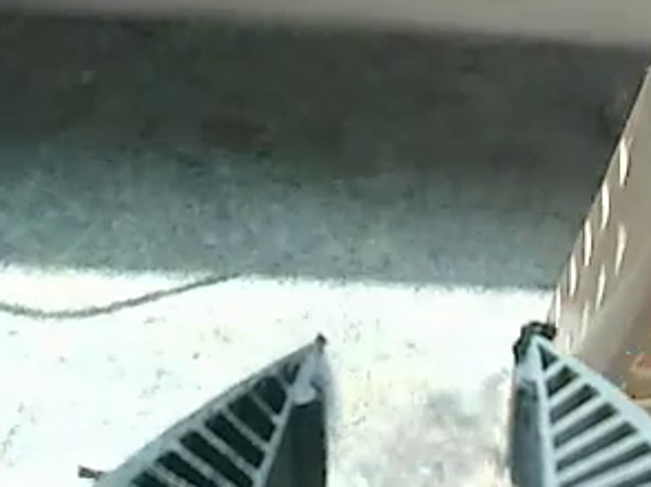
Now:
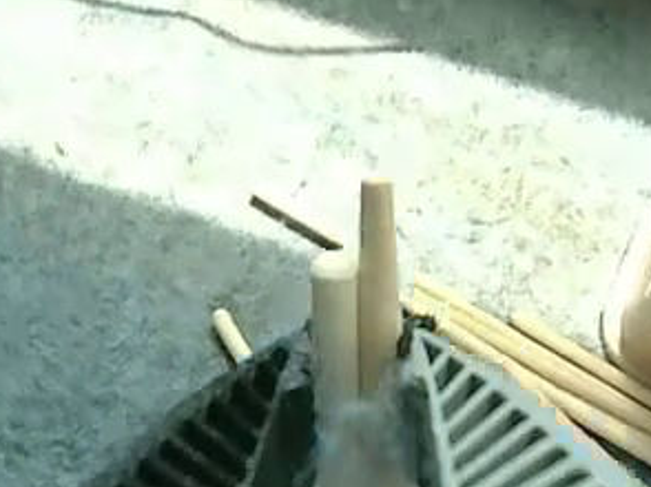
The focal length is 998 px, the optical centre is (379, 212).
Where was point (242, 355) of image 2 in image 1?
out of view
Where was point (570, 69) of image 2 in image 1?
[394, 255]
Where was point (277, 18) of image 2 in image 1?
[79, 283]
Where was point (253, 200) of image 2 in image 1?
[81, 471]
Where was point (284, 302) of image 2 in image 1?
out of view
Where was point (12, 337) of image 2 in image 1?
out of view
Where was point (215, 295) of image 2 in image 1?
out of view
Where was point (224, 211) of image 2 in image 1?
out of view
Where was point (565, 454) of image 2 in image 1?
on the gripper
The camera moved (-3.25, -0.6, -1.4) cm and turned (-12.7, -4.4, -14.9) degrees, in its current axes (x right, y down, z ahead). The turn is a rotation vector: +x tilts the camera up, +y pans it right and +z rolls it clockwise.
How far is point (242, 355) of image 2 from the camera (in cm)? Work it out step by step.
In image 1: out of view, so can't triangulate
Depth by eye ~ 30.3 cm
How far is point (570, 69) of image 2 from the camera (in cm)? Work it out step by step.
In image 1: (394, 255)
Lens distortion: small
Corrected for the turn = (394, 255) rotated by (12.7, 4.4, 14.9) degrees = (488, 47)
Shift in x = 488 - 570 = -82 px
Pixels from centre = 488 - 379 = 109 px
Depth = (focal length * move right - pixels from centre * move ahead) / shift = (998 * (-3.25) - 109 * (-1.4)) / (-82) = (-3243.5 - (-152.6)) / (-82) = -3090.9 / (-82) = 37.7 cm
